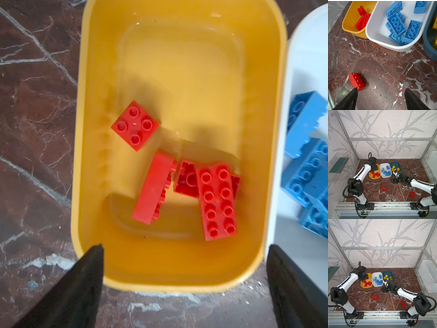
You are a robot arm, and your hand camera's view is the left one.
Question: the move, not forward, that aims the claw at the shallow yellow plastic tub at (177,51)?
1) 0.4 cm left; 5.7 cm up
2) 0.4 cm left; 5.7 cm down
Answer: 1) 0.4 cm left; 5.7 cm up

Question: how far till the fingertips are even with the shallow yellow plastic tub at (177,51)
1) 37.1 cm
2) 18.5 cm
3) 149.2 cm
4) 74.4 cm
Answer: 2) 18.5 cm

